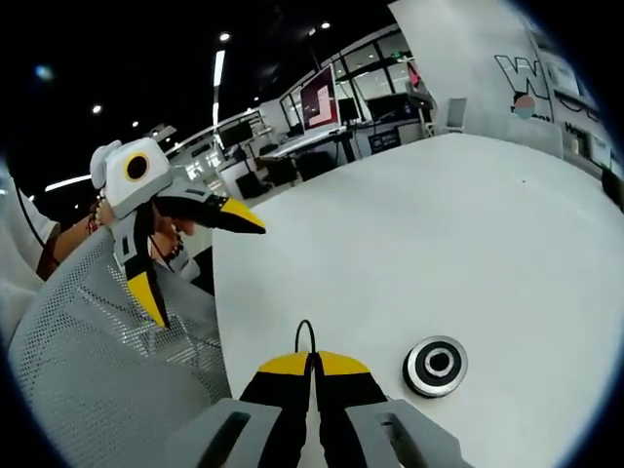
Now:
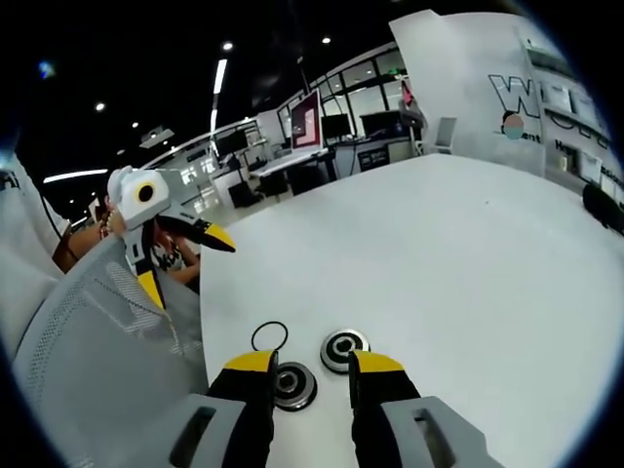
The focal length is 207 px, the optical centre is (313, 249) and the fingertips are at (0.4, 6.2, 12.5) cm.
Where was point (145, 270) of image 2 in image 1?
[138, 272]
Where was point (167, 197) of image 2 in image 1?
[166, 171]
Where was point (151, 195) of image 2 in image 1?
[145, 170]
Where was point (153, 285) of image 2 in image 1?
[148, 291]
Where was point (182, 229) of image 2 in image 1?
[190, 211]
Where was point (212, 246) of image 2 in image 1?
[231, 228]
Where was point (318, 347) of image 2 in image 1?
[400, 362]
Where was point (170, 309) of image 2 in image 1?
[174, 317]
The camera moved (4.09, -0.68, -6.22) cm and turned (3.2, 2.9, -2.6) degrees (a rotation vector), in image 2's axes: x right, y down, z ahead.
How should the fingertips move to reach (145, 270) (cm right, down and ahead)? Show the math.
Same point in image 1: (138, 272)
Lens distortion: too large to triangulate
Depth by eye ≈ 17.5 cm
Right of the camera ≈ -18.8 cm
Down from the camera ≈ 2.3 cm
From the fingertips = (right, down, depth) - fingertips = (-18.8, 2.3, 17.5) - (0.4, 6.2, 12.5) = (-19.2, -3.9, 5.0) cm
If I closed now, would that point be between the fingertips? no
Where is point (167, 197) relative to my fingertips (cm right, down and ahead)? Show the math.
Same point in image 1: (166, 171)
Lens distortion: too large to triangulate
Depth by eye ≈ 22.3 cm
Right of the camera ≈ -19.9 cm
Down from the camera ≈ -7.2 cm
From the fingertips = (right, down, depth) - fingertips = (-19.9, -7.2, 22.3) - (0.4, 6.2, 12.5) = (-20.3, -13.4, 9.8) cm
If I closed now, would that point be between the fingertips? no
